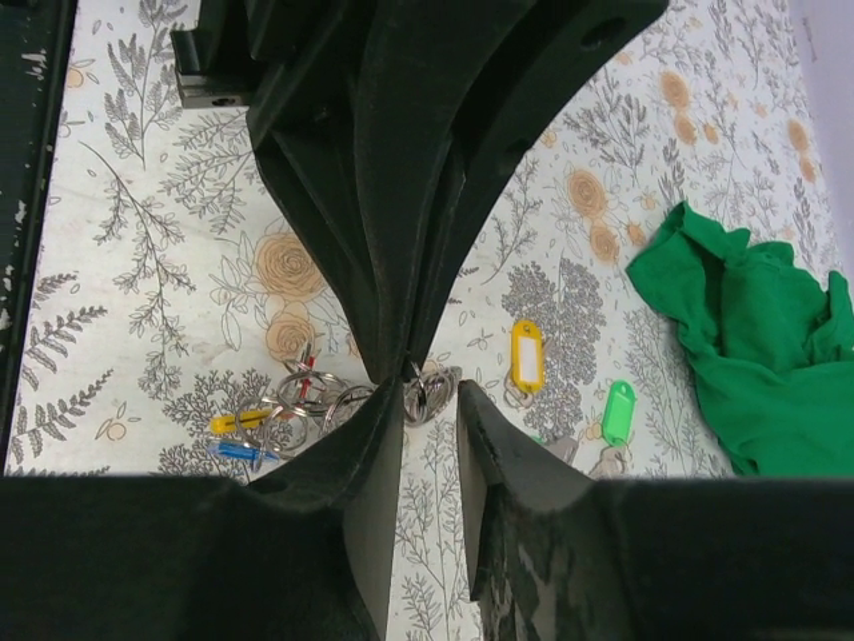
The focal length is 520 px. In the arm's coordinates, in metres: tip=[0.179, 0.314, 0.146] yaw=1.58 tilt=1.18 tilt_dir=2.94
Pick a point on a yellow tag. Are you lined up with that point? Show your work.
Yellow tag: pixel (526, 337)
Spot straight below the gripper: (312, 425)
Error right in the image ~ 0.137 m
Error up in the image ~ 0.061 m
Image right, in the arm's axes = (cos(yaw), sin(yaw)) = (cos(1.58), sin(1.58)) = (-0.009, 1.000)
Image up, in the arm's axes = (-sin(yaw), cos(yaw)) = (-1.000, -0.009)
Move = error right * image right + error up * image up = 0.137 * (-0.009, 1.000) + 0.061 * (-1.000, -0.009) = (-0.062, 0.136) m
Goal = tip + move = (0.179, 0.314) + (-0.062, 0.136) = (0.117, 0.450) m
Length of the move = sqrt((-0.062)**2 + 0.136**2) = 0.149 m
Lined up (within 0.02 m)? 0.149 >= 0.02, so no
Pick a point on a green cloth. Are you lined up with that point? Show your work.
Green cloth: pixel (766, 339)
Spot straight below the gripper: (312, 425)
Error right in the image ~ 0.321 m
Error up in the image ~ 0.068 m
Image right, in the arm's axes = (cos(yaw), sin(yaw)) = (cos(1.58), sin(1.58)) = (-0.009, 1.000)
Image up, in the arm's axes = (-sin(yaw), cos(yaw)) = (-1.000, -0.009)
Move = error right * image right + error up * image up = 0.321 * (-0.009, 1.000) + 0.068 * (-1.000, -0.009) = (-0.071, 0.320) m
Goal = tip + move = (0.179, 0.314) + (-0.071, 0.320) = (0.108, 0.634) m
Length of the move = sqrt((-0.071)**2 + 0.320**2) = 0.328 m
Lined up (within 0.02 m)? 0.328 >= 0.02, so no
